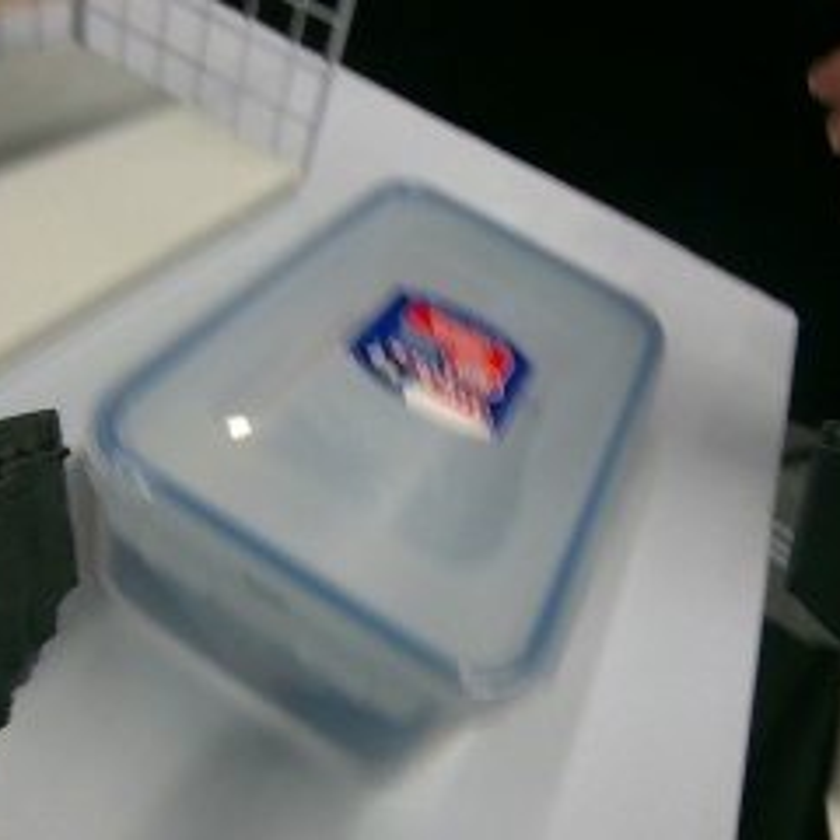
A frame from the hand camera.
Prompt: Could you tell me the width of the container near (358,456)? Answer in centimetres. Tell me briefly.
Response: The container near (358,456) has a width of 12.1cm.

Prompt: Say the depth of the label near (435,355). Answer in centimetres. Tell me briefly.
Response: The depth of the label near (435,355) is 22.7cm.

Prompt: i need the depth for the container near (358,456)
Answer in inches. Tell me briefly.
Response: Along the camera's viewing axis, the container near (358,456) is 7.6in out.

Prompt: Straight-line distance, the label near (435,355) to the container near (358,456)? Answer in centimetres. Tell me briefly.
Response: The distance of the label near (435,355) from the container near (358,456) is about 5.0cm.

